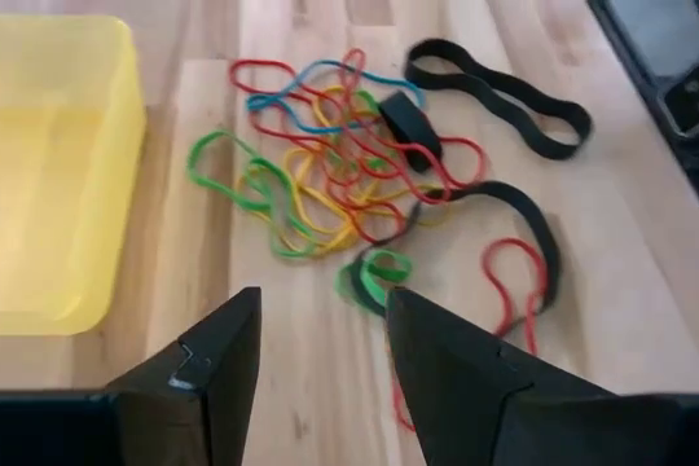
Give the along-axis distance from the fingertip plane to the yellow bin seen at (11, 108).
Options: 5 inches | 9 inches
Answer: 9 inches
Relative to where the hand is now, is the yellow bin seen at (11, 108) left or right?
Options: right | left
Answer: left
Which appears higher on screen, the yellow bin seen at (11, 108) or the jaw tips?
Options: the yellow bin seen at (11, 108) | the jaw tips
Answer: the yellow bin seen at (11, 108)
